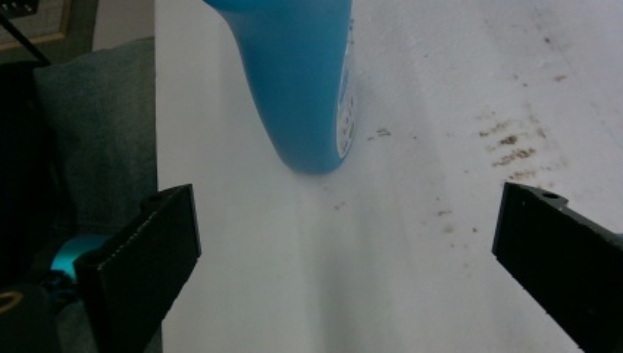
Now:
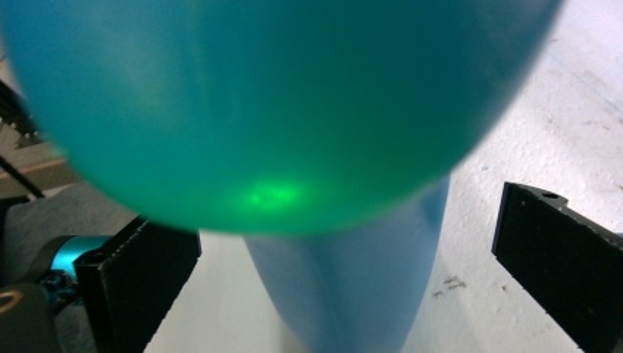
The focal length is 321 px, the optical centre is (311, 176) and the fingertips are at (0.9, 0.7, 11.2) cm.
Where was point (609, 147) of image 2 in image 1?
[520, 46]
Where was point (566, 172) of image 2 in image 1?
[483, 65]
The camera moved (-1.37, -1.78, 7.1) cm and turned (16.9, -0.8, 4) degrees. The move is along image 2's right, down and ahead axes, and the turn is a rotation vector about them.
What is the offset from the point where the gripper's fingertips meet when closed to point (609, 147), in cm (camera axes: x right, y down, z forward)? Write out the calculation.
Same point in image 1: (520, 46)
Lens distortion: small
Corrected for the turn = (520, 46) rotated by (-16.9, 0.8, -4) degrees = (505, 133)
Parallax in x = 505 − 609 = -104 px
Pixels from centre = 505 − 311 = 194 px
Depth = (focal length × move right − pixels from centre × move ahead) / parallax = (321 × (-1.37) − 194 × 7.1) / (-104) = (-439.77 − 1377.4) / (-104) = -1817.17 / (-104) = 17.5 cm
Right of the camera ≈ 16.4 cm
Down from the camera ≈ -1.6 cm
Offset = (right, down, depth) − fingertips = (16.4, -1.6, 17.5) − (0.9, 0.7, 11.2) = (15.5, -2.3, 6.3) cm
Between the fingers? no
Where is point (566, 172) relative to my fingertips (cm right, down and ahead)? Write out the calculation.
Same point in image 1: (483, 65)
Lens distortion: small
Corrected for the turn = (483, 65) rotated by (-16.9, 0.8, -4) degrees = (474, 152)
Parallax in x = 474 − 566 = -92 px
Pixels from centre = 474 − 311 = 163 px
Depth = (focal length × move right − pixels from centre × move ahead) / parallax = (321 × (-1.37) − 163 × 7.1) / (-92) = (-439.77 − 1157.3) / (-92) = -1597.07 / (-92) = 17.4 cm
Right of the camera ≈ 14.0 cm
Down from the camera ≈ -0.2 cm
Offset = (right, down, depth) − fingertips = (14.0, -0.2, 17.4) − (0.9, 0.7, 11.2) = (13.1, -0.9, 6.2) cm
Between the fingers? no
